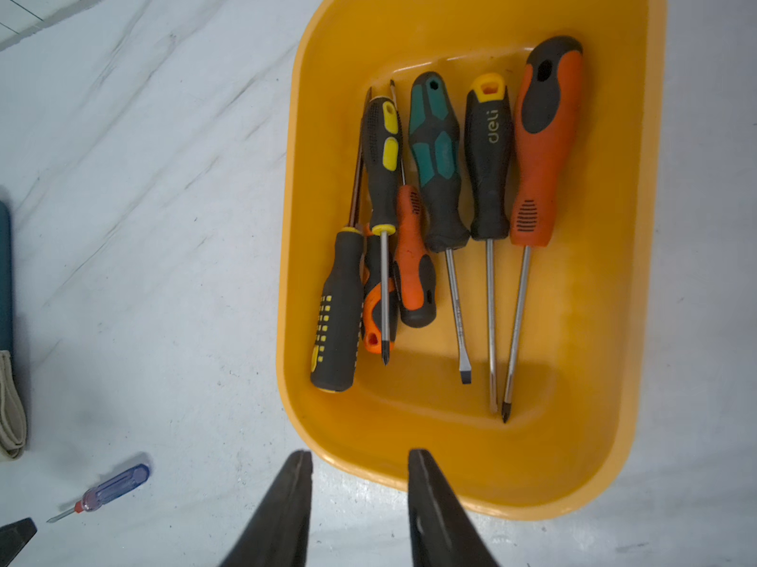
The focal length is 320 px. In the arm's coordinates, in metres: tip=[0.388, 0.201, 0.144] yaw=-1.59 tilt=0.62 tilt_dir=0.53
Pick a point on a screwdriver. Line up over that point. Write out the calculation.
Screwdriver: pixel (104, 493)
Going straight down, the gripper lands at: (428, 379)
Gap right in the image: about -0.307 m
Gap up in the image: about -0.125 m
Image right, in the arm's axes = (cos(yaw), sin(yaw)) = (cos(-1.59), sin(-1.59)) = (-0.019, -1.000)
Image up, in the arm's axes = (-sin(yaw), cos(yaw)) = (1.000, -0.019)
Move = gap right * image right + gap up * image up = -0.307 * (-0.019, -1.000) + (-0.125) * (1.000, -0.019) = (-0.119, 0.309) m
Goal = tip + move = (0.388, 0.201) + (-0.119, 0.309) = (0.269, 0.510) m
Length of the move = sqrt((-0.119)^2 + 0.309^2) = 0.331 m
Lined up before the move (within 0.02 m)? 0.331 >= 0.02, so no
